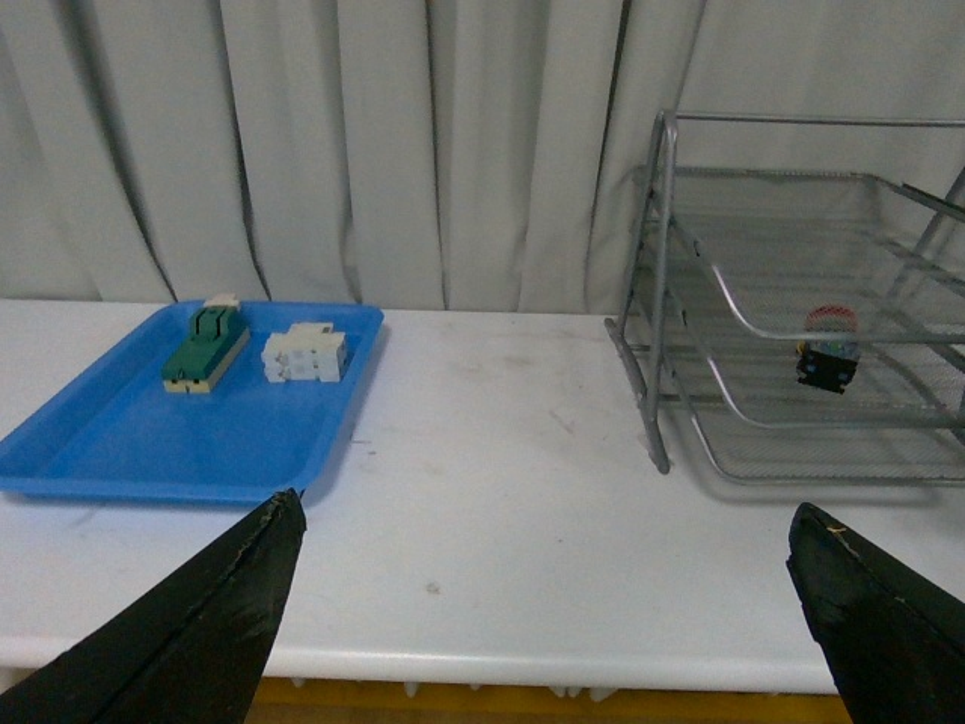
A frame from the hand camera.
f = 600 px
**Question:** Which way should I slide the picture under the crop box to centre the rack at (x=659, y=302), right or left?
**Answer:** Left

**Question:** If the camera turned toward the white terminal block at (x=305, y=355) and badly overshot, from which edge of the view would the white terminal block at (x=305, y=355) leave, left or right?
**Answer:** Right

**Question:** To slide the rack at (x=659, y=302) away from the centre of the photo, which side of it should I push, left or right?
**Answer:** Left

